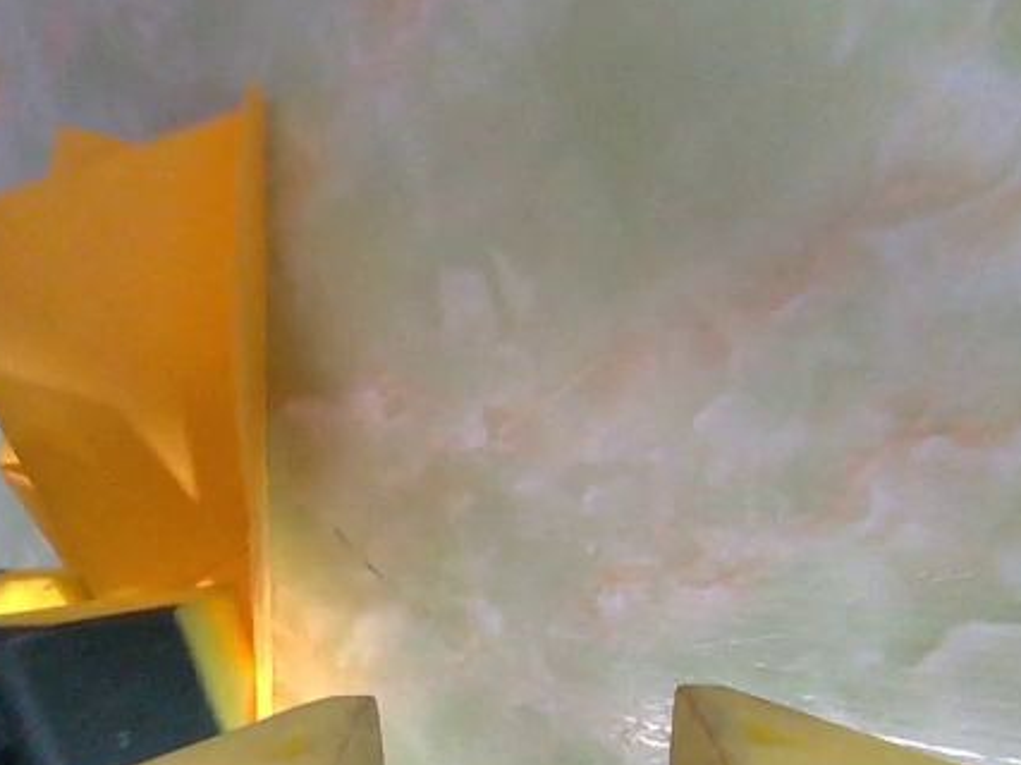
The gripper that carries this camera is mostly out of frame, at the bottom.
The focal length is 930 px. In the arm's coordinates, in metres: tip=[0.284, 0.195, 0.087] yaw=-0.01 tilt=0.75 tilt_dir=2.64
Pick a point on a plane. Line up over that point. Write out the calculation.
Plane: at (123, 374)
Where the gripper would land: (820, 551)
Gap right in the image ≈ -0.164 m
Gap up in the image ≈ 0.024 m
Image right, in the arm's axes = (cos(yaw), sin(yaw)) = (cos(-0.01), sin(-0.01)) = (1.000, -0.010)
Image up, in the arm's axes = (-sin(yaw), cos(yaw)) = (0.010, 1.000)
Move = gap right * image right + gap up * image up = -0.164 * (1.000, -0.010) + 0.024 * (0.010, 1.000) = (-0.164, 0.026) m
Goal = tip + move = (0.284, 0.195) + (-0.164, 0.026) = (0.120, 0.221) m
Distance to move = sqrt((-0.164)^2 + 0.026^2) = 0.166 m
Lined up already (within 0.02 m)? 0.166 >= 0.02, so no
